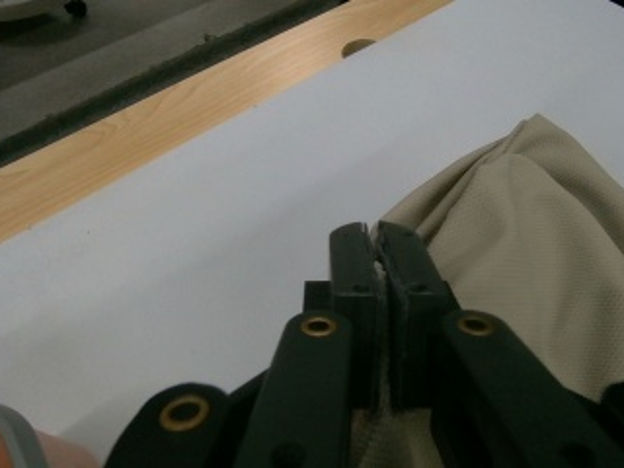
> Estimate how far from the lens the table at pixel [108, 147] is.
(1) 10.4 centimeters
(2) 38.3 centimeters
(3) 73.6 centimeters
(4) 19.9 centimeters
2
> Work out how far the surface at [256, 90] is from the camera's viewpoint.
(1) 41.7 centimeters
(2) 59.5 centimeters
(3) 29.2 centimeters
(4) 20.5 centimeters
1
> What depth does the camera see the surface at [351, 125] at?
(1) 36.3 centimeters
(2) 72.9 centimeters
1
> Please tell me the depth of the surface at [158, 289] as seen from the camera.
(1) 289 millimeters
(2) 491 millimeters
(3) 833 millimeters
1
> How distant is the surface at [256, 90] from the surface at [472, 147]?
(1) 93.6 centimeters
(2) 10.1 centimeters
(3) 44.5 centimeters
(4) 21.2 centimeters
4
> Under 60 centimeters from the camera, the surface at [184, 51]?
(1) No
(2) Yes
1
